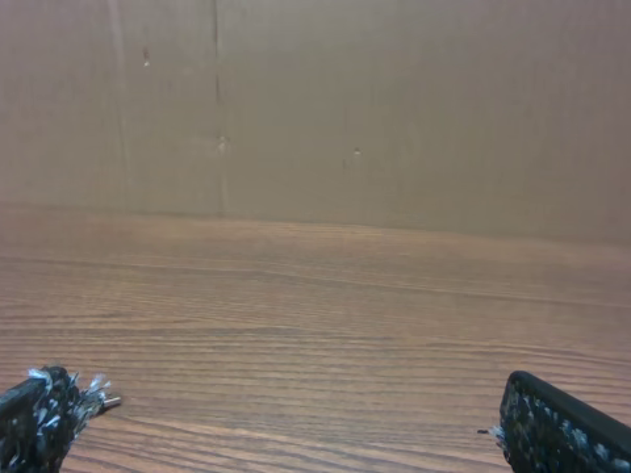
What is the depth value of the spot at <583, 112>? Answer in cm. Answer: 55.6
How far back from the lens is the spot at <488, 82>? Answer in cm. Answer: 54.9
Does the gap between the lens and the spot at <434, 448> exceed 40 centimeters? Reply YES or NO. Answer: NO.
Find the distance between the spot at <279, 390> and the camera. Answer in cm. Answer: 33.9
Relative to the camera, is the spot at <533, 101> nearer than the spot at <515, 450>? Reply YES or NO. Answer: NO.
